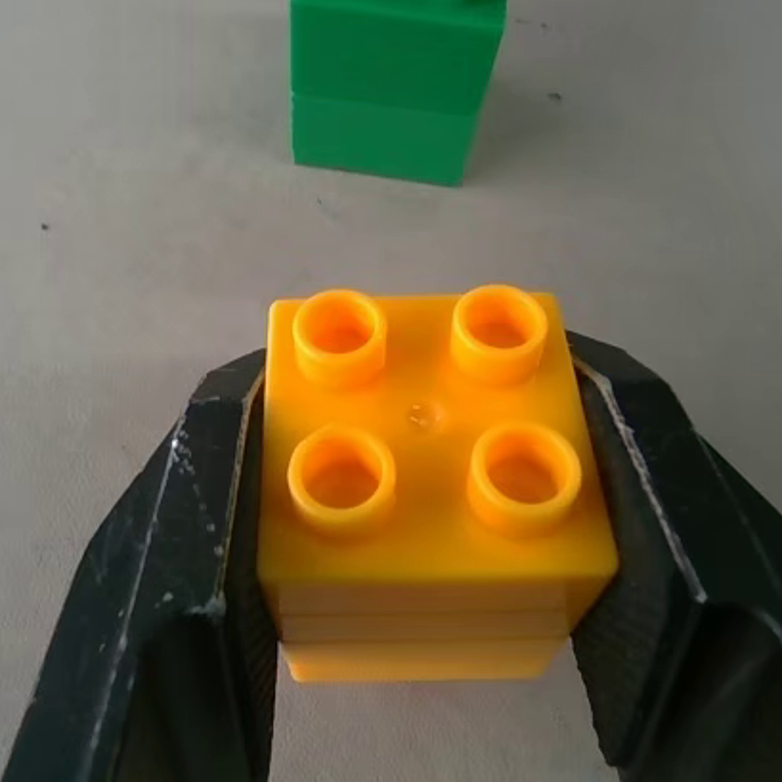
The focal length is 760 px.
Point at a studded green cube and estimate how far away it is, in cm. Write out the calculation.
Pixel: (398, 2)
Edges: (292, 9), (500, 33)
Apparent span = √((500 - 292)² + (33 - 9)²) = 209 px
Physical span ≈ 3.1 cm
Depth = focal length · physical span / apparent span = 760 · 3.1 / 209 = 11.3 cm
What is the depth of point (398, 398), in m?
0.080
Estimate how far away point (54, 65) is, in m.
0.151
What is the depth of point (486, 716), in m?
0.088
